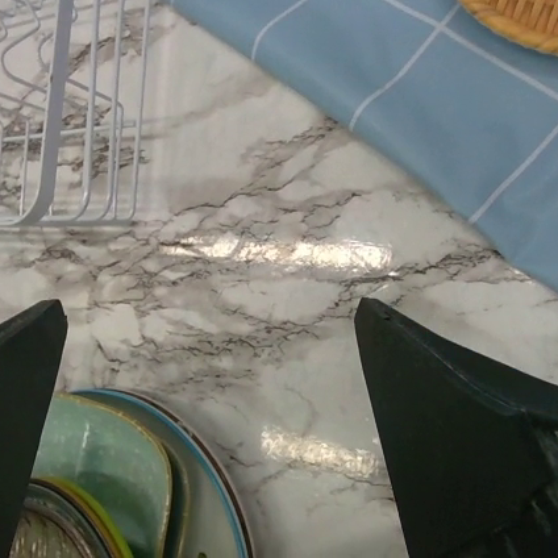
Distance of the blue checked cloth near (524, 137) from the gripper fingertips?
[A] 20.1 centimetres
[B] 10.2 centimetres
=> [A]
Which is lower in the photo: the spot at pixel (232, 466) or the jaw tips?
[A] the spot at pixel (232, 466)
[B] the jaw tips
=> [A]
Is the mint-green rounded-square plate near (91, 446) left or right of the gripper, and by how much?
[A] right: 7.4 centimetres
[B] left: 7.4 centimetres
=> [B]
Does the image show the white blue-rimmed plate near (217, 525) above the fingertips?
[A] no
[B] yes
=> [A]
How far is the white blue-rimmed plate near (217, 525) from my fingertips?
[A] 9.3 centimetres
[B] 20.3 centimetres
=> [B]
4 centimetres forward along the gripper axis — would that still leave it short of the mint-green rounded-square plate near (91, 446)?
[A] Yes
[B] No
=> [B]
